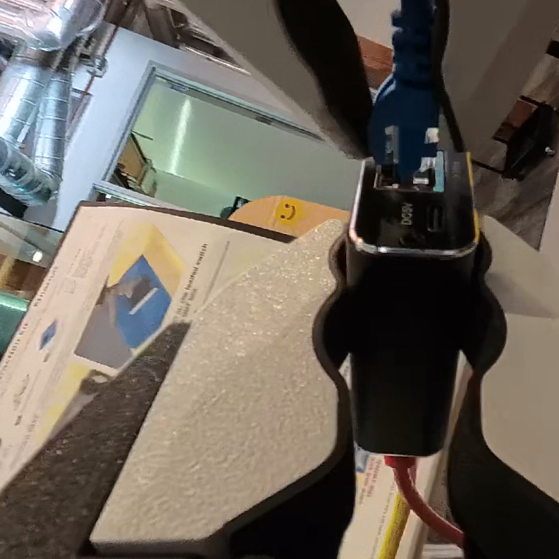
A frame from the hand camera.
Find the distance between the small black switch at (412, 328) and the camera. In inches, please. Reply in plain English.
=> The range from the camera to the small black switch at (412, 328) is 4.0 inches.
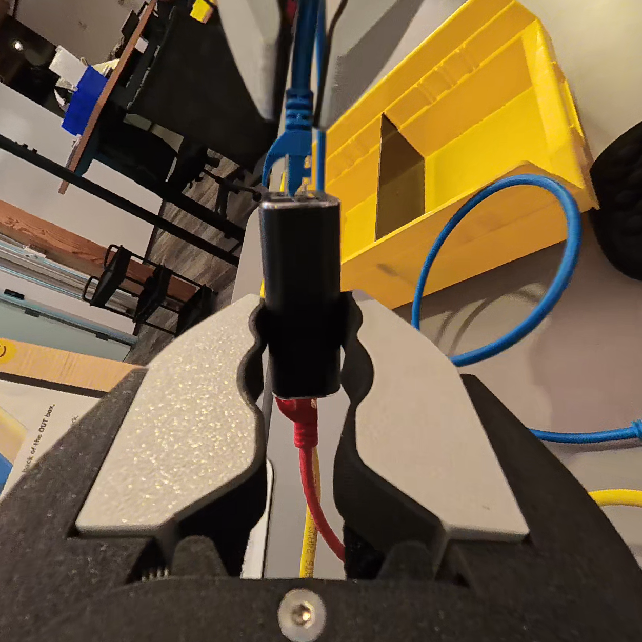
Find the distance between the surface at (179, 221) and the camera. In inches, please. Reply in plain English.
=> The range from the camera to the surface at (179, 221) is 184.6 inches.
